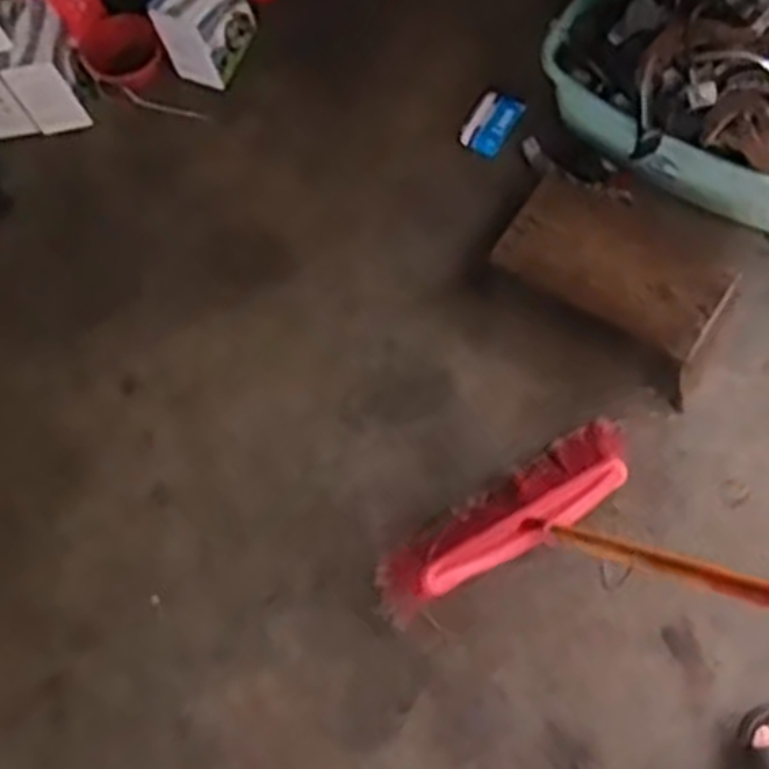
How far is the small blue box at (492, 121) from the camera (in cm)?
157.5
